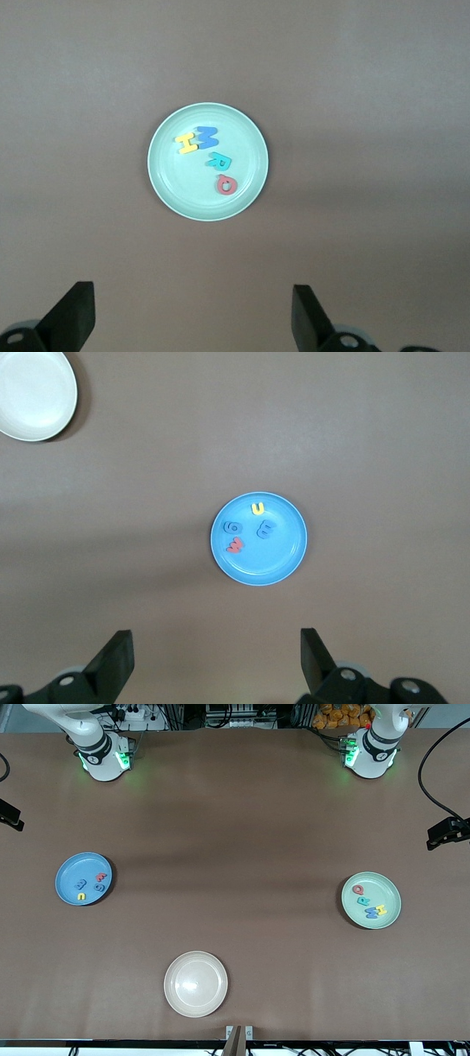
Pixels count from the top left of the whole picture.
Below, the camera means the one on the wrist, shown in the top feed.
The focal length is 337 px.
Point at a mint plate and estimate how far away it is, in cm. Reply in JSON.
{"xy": [185, 190], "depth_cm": 58.8}
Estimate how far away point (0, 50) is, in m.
0.542
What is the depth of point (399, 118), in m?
0.577
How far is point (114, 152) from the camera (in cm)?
57.7
